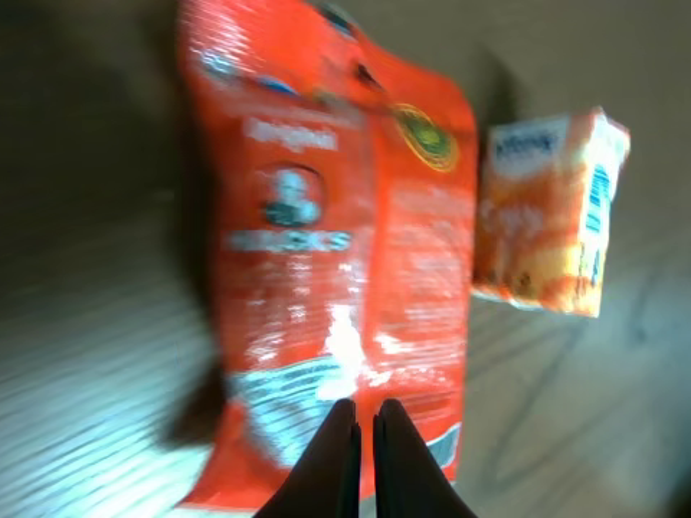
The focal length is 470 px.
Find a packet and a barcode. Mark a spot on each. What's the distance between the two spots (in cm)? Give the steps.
Packet: pixel (554, 157), depth ≈ 17.5 cm
Barcode: pixel (599, 192), depth ≈ 17.0 cm
Difference across the image ≈ 2.0 cm
Depth difference = 17.5 − 17.0 = 0.5 cm
Distance = √(difference across the image² + depth difference²) = √(2.0² + 0.5²) = 2.1 cm
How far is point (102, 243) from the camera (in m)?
0.131
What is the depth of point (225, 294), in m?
0.124
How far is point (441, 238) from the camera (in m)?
0.158
